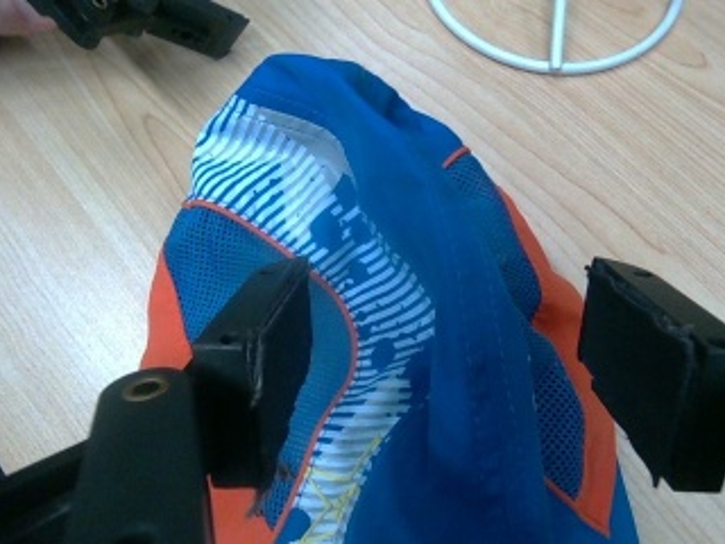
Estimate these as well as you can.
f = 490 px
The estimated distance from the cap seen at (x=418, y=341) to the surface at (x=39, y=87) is 22.6 centimetres.
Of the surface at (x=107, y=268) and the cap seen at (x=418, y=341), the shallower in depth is the cap seen at (x=418, y=341).
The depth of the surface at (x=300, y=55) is 14.7 centimetres.
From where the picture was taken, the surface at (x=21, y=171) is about 23.5 centimetres away.
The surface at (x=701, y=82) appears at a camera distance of 22.9 centimetres.
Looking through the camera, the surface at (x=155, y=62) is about 24.9 centimetres away.
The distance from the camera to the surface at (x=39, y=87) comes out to 24.8 centimetres.
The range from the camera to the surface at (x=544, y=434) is 13.8 centimetres.
